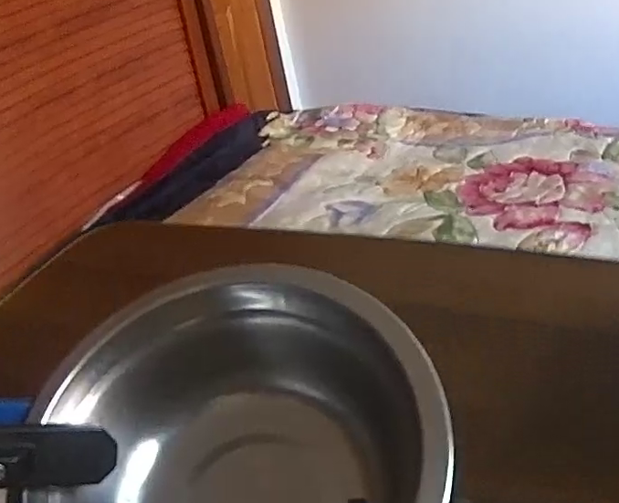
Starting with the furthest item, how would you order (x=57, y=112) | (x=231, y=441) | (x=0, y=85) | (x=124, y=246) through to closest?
(x=57, y=112)
(x=0, y=85)
(x=124, y=246)
(x=231, y=441)

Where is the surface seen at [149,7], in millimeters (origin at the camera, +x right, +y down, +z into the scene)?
(-333, -497, 1287)

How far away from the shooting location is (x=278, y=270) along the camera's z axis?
0.184m

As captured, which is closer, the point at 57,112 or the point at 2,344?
the point at 2,344

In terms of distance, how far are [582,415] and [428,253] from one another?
18.8cm

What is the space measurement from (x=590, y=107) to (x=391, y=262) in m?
1.749

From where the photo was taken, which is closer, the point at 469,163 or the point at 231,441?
the point at 231,441

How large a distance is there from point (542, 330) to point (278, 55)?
224.2 cm

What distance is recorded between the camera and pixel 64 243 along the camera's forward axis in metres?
1.188

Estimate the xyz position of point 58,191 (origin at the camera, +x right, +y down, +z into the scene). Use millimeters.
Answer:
(-456, -120, 1171)

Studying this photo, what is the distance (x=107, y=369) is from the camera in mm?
186

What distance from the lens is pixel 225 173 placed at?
1348mm

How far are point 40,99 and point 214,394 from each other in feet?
3.518

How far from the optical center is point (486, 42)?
204.4 centimetres

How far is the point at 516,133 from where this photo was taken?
4.368 feet

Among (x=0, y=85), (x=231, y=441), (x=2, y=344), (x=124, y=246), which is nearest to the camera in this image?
(x=231, y=441)

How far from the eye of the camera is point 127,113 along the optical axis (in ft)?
4.218

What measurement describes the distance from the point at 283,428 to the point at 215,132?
1.288m

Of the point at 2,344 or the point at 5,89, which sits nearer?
the point at 2,344

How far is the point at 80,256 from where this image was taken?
2.026ft

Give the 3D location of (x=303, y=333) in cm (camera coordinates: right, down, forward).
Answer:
(-0.2, 2.2, 18.0)

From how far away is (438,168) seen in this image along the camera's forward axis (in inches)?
49.62

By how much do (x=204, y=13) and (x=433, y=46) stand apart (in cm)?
100.4
